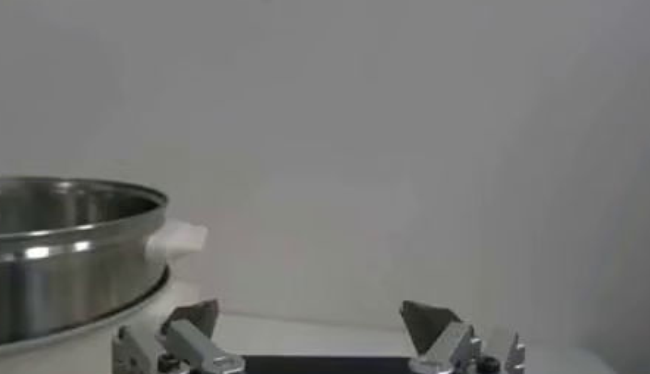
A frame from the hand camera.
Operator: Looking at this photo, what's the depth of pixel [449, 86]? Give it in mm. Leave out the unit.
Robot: 655
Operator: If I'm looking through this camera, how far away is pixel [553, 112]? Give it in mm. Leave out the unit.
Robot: 654
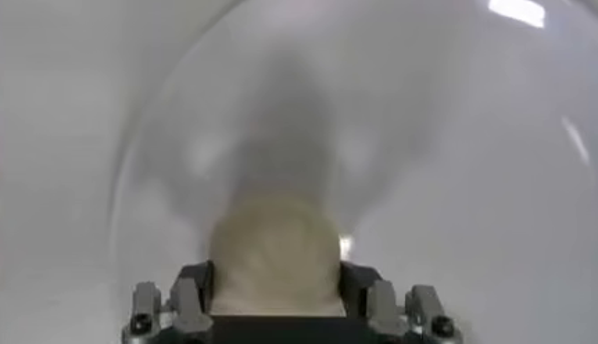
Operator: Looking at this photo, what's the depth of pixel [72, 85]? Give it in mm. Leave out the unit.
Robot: 246
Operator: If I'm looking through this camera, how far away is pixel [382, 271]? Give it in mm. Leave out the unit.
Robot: 271
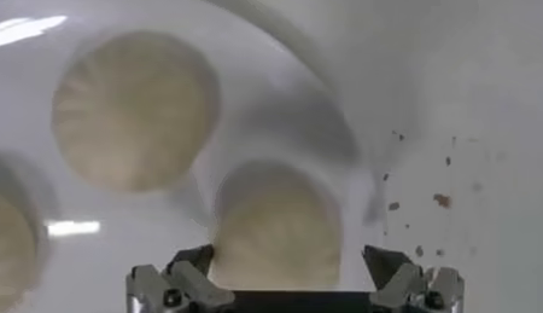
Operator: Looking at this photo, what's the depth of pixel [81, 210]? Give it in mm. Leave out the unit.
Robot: 227
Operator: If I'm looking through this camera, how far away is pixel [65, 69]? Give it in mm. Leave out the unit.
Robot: 216
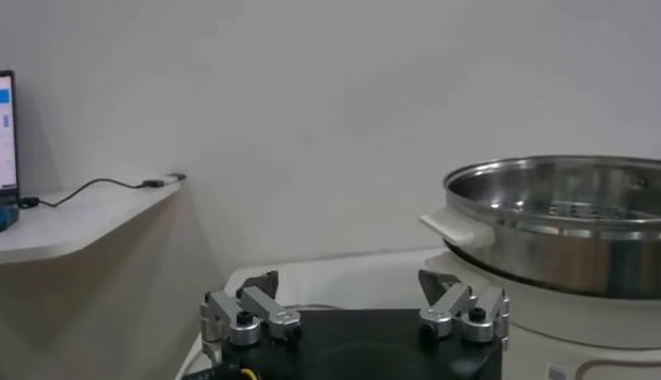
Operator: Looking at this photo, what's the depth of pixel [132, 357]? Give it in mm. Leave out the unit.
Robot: 850
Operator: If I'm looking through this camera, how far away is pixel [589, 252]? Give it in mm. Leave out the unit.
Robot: 298
